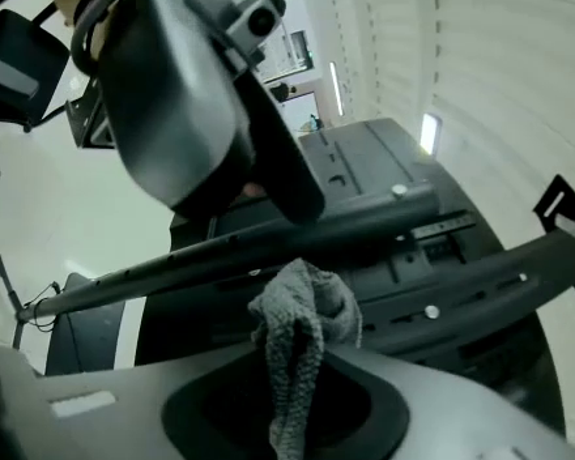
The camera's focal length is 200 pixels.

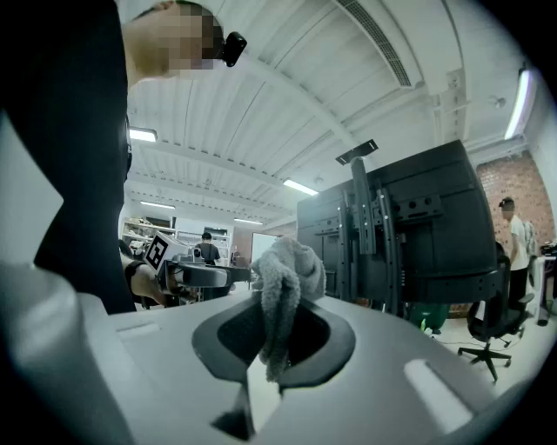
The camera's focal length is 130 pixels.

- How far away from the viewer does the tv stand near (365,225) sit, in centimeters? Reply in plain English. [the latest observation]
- I'd estimate 54.9 centimeters.
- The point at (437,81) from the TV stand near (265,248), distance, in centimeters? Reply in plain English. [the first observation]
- Straight line: 249.5 centimeters.
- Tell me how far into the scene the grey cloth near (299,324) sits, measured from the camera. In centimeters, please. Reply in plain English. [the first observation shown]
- Depth: 8.2 centimeters.
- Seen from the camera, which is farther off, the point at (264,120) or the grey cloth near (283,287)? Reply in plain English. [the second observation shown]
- Looks like the point at (264,120).
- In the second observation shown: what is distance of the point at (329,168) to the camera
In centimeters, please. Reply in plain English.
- 241.6 centimeters.
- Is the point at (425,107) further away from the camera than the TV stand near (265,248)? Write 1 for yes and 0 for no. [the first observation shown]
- 1
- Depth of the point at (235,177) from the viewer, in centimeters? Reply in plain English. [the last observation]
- It's 289.6 centimeters away.
